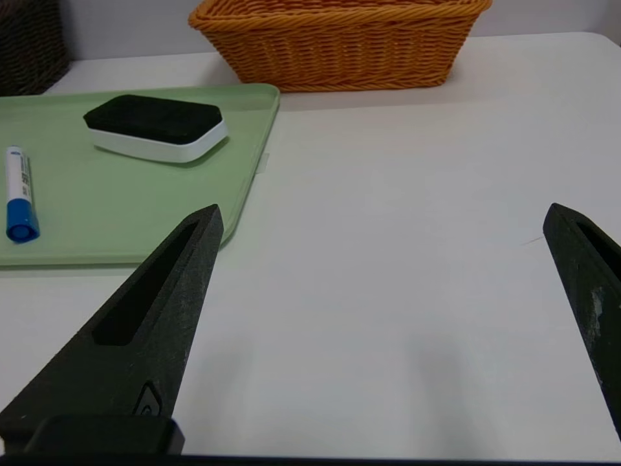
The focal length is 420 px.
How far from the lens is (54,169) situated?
1.262 feet

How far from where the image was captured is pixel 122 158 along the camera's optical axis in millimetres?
385

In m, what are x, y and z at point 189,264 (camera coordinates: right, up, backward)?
(-0.027, -0.007, -0.098)

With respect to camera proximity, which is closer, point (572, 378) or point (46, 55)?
point (572, 378)

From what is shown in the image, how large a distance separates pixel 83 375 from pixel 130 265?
227mm

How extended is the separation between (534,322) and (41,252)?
0.314m

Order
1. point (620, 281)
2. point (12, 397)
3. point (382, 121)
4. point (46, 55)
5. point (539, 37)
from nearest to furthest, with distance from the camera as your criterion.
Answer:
point (620, 281)
point (12, 397)
point (382, 121)
point (539, 37)
point (46, 55)

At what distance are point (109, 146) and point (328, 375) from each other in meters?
0.306

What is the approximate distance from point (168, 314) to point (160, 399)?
0.052ft

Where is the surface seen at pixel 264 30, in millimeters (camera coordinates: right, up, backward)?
(-42, 189, -395)

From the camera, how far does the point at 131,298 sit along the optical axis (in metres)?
0.087

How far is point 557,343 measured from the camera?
0.640ft

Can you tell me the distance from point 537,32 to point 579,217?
1.813ft

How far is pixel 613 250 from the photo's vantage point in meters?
0.088

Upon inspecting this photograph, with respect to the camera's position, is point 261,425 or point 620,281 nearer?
point 620,281

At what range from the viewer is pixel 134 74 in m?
0.559

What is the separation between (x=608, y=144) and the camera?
31.6 cm

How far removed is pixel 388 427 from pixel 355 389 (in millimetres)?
23

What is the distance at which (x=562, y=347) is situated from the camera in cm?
19.3

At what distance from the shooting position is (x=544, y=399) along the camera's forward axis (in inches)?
6.95

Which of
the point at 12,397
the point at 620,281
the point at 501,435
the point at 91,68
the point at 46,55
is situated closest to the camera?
the point at 620,281

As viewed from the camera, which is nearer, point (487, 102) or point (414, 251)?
point (414, 251)

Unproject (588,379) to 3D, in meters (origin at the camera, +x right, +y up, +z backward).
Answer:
(0.127, -0.067, -0.180)
